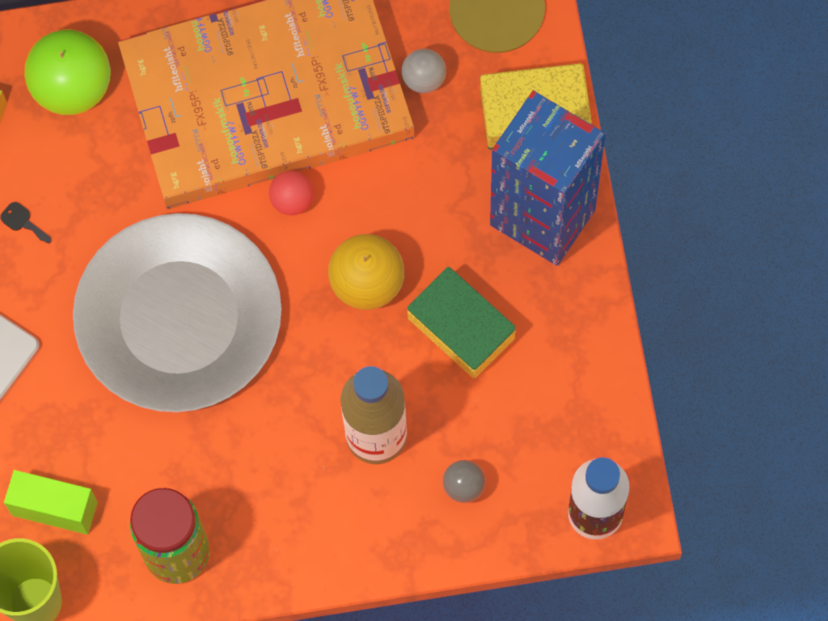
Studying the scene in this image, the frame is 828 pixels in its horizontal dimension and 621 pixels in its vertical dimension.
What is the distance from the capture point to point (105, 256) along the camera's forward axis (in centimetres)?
265.9

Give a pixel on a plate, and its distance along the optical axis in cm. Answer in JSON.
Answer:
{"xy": [177, 312], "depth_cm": 265.6}

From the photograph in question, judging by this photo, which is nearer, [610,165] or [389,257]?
[389,257]

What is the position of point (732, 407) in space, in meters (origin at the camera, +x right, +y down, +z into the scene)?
(0.397, 0.121, 3.494)

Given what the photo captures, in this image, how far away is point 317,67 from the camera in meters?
2.700

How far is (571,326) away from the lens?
264.9 cm

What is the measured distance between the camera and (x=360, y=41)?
8.884ft

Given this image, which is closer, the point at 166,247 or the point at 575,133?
the point at 575,133

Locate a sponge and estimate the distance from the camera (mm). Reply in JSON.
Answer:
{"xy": [461, 322], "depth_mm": 2617}

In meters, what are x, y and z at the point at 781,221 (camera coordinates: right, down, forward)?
(0.467, -0.113, 3.569)

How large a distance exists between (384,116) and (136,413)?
36.8cm

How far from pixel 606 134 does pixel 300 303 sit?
103.6cm

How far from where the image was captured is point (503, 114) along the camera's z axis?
267.6 centimetres

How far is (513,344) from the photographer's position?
8.676 feet

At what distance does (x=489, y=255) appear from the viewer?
2.672 m

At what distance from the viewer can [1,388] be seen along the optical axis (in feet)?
8.620

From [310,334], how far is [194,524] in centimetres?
26.6

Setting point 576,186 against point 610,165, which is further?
point 610,165

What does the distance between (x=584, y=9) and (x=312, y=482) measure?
4.044 ft
